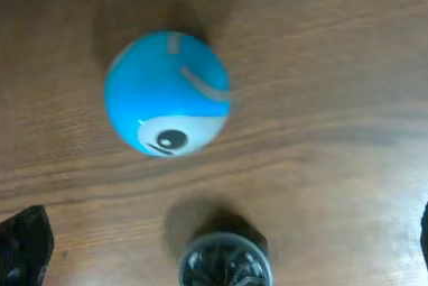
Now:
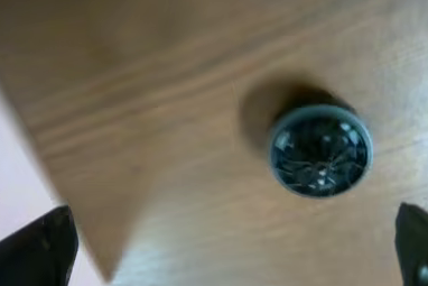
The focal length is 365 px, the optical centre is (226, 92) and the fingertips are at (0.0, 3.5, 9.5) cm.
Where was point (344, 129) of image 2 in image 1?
[248, 259]
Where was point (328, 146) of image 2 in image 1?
[232, 272]
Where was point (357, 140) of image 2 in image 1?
[259, 272]
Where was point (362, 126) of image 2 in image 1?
[264, 259]
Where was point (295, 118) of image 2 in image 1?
[207, 240]
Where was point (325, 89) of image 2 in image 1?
[244, 215]
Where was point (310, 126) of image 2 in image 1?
[220, 250]
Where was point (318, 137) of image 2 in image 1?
[224, 262]
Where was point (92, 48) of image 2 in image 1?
[45, 137]
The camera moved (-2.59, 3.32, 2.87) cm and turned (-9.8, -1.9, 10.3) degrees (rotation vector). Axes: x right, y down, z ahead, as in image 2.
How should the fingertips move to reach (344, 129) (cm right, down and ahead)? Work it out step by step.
Match in image 1: (248, 259)
Lens distortion: small
With the camera's turn undone = (248, 259) rotated by (9.8, 1.9, -10.3) degrees = (281, 182)
Disparity in x = 281 − 344 = -63 px
Pixels from centre = 281 − 226 = 55 px
Depth = (focal length × move right − pixels from centre × move ahead) / disparity = (365 × (-2.59) − 55 × 2.87) / (-63) = (-945.35 − 157.85) / (-63) = -1103.2 / (-63) = 17.5 cm
Right of the camera = (x − centre x) × depth / focal length = (344 − 226) × 17.5 / 365 = 5.7 cm
Down from the camera = (y − centre y) × depth / focal length = (129 − 92) × 17.5 / 365 = 1.8 cm
From the fingertips = (right, down, depth) − fingertips = (5.7, 1.8, 17.5) − (0.0, 3.5, 9.5) = (5.7, -1.7, 8.0) cm
If I closed now, would that point be between the fingertips? no
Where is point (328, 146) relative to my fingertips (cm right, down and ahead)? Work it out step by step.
Match in image 1: (232, 272)
Lens distortion: small
With the camera's turn undone = (232, 272) rotated by (9.8, 1.9, -10.3) degrees = (268, 196)
Disparity in x = 268 − 328 = -60 px
Pixels from centre = 268 − 226 = 42 px
Depth = (focal length × move right − pixels from centre × move ahead) / disparity = (365 × (-2.59) − 42 × 2.87) / (-60) = (-945.35 − 120.54) / (-60) = -1065.89 / (-60) = 17.8 cm
Right of the camera = (x − centre x) × depth / focal length = (328 − 226) × 17.8 / 365 = 5.0 cm
Down from the camera = (y − centre y) × depth / focal length = (146 − 92) × 17.8 / 365 = 2.6 cm
From the fingertips = (right, down, depth) − fingertips = (5.0, 2.6, 17.8) − (0.0, 3.5, 9.5) = (5.0, -0.9, 8.3) cm
If I closed now, would that point be between the fingertips? no
